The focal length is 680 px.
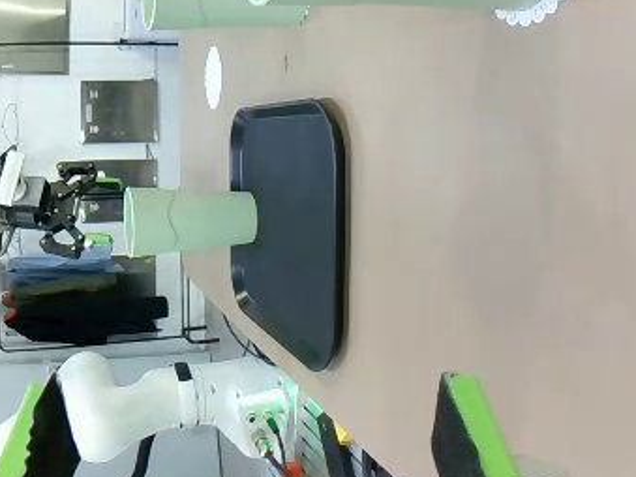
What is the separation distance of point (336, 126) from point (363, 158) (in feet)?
0.16

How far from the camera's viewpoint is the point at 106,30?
13.869 ft

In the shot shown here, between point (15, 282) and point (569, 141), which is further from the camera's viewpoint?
point (15, 282)

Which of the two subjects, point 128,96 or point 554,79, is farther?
point 128,96

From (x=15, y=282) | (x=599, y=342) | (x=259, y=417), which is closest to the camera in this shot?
(x=599, y=342)

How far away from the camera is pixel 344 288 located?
0.62m

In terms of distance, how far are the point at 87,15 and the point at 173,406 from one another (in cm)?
374.2

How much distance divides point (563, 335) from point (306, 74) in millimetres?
413

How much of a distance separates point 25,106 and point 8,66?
0.29 metres

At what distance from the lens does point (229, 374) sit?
116.1 centimetres

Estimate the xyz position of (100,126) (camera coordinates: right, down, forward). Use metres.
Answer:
(-1.428, -0.733, 4.287)

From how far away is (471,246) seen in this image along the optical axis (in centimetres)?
43.5

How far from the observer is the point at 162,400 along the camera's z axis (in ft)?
3.63

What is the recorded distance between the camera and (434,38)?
456mm

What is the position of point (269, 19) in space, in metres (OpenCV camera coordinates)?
(-0.046, -0.219, 0.658)

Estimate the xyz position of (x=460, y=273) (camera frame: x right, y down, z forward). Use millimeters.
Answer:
(95, 23, 448)

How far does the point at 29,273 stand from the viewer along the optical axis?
13.388 ft

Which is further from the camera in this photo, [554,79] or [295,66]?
[295,66]

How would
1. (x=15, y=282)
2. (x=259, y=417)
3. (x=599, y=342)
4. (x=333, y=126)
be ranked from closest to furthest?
1. (x=599, y=342)
2. (x=333, y=126)
3. (x=259, y=417)
4. (x=15, y=282)

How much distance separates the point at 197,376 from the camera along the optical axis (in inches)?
45.27

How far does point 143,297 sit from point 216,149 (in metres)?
3.56

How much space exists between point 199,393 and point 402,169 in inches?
29.51

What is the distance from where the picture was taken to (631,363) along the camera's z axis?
12.26 inches
